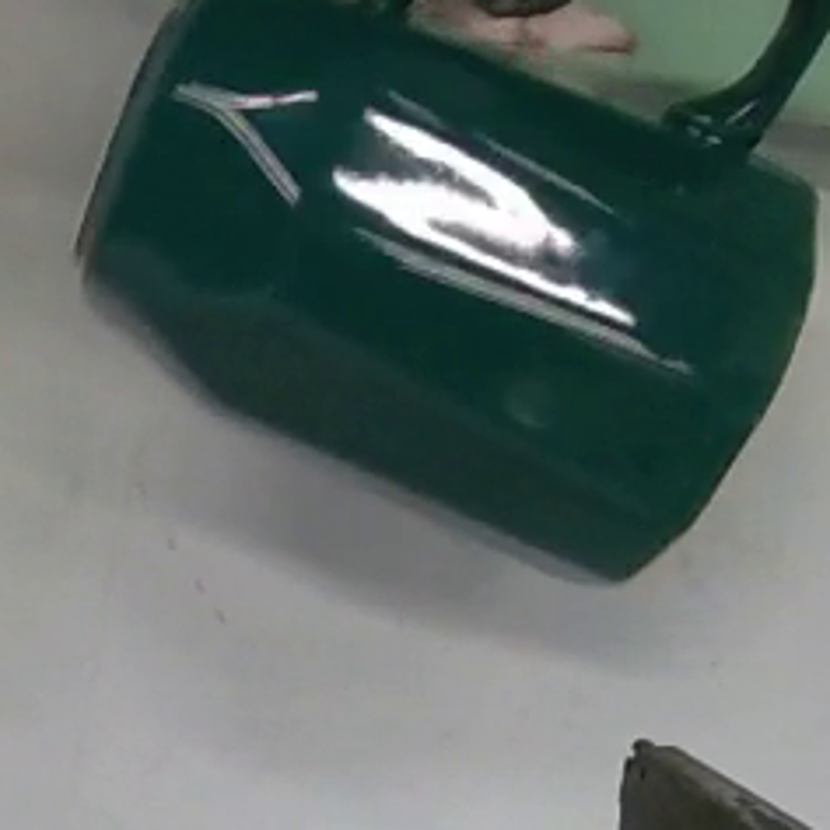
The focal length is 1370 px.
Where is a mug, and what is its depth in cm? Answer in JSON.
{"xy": [457, 278], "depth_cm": 21.3}
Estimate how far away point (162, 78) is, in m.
0.219
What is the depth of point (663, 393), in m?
0.214
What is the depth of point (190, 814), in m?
0.364
